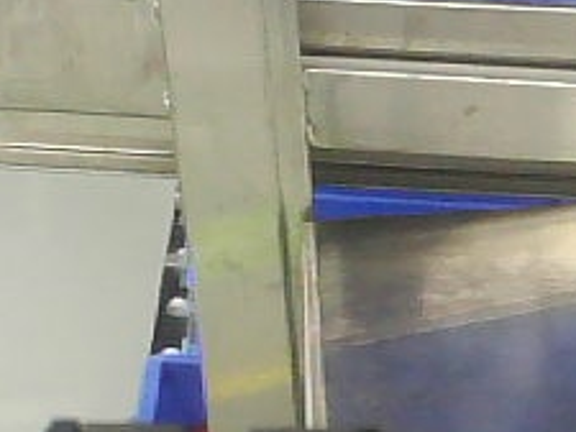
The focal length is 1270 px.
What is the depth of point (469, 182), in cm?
62.4
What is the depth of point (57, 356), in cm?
218.0
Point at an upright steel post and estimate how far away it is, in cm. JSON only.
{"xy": [231, 49], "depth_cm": 59.2}
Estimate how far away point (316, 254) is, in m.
0.577
